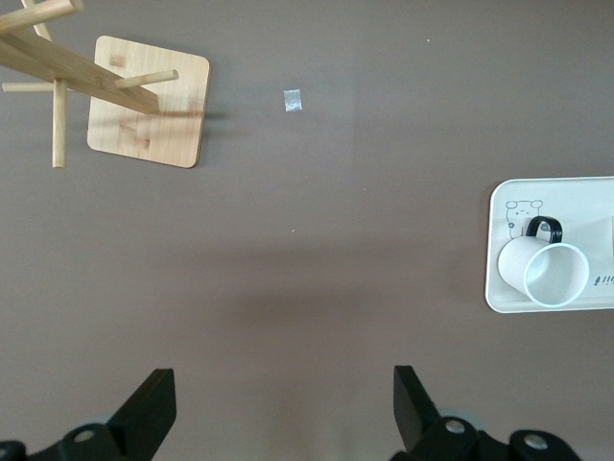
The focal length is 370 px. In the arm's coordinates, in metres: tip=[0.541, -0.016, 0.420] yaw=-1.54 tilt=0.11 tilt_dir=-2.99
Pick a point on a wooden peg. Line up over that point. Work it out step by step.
Wooden peg: at (60, 100)
Spot straight below the gripper: (299, 221)
Offset right in the picture ≈ -0.203 m
Offset up in the picture ≈ 0.150 m
Picture right, in the arm's axes = (cos(yaw), sin(yaw)) = (cos(-1.54), sin(-1.54)) = (0.031, -1.000)
Picture up, in the arm's axes = (-sin(yaw), cos(yaw)) = (1.000, 0.031)
Move = offset right × picture right + offset up × picture up = -0.203 × (0.031, -1.000) + 0.150 × (1.000, 0.031) = (0.144, 0.208) m
Target = tip + move = (0.541, -0.016) + (0.144, 0.208) = (0.685, 0.192) m
Length of the move = √(0.144² + 0.208²) = 0.253 m
Lined up already (within 0.02 m)? 0.253 ≥ 0.02, so no
